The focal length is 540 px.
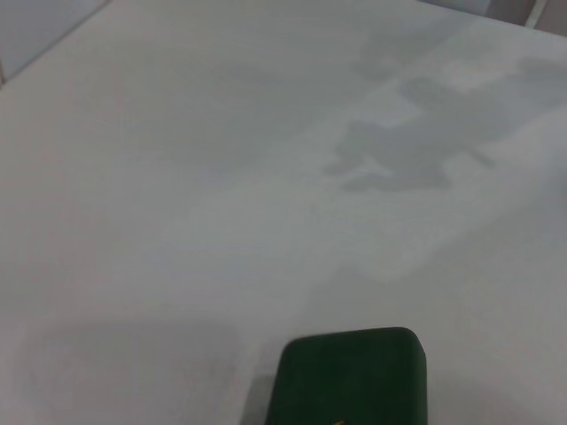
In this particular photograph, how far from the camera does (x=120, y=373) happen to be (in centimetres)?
26.3

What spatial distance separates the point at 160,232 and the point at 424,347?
0.555ft

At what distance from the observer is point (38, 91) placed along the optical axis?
1.368ft

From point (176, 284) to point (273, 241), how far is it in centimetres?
6.9

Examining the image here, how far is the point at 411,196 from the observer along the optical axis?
0.396 metres

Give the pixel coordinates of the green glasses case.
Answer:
(355,376)

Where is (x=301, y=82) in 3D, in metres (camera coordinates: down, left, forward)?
(-0.120, -0.022, 0.490)

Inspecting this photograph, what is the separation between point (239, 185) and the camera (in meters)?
0.376

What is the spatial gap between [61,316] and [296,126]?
0.782 feet

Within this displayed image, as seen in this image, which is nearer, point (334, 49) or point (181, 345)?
point (181, 345)

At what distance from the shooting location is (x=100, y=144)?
0.384 meters

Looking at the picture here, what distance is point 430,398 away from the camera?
28.0 centimetres

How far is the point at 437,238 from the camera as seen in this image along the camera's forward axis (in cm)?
36.8

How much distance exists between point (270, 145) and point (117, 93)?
131 mm

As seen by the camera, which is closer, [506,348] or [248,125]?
[506,348]

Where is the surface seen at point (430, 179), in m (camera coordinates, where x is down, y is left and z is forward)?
(-0.028, -0.117, 0.415)

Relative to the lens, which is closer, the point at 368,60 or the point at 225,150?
the point at 225,150

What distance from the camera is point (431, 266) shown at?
1.139ft
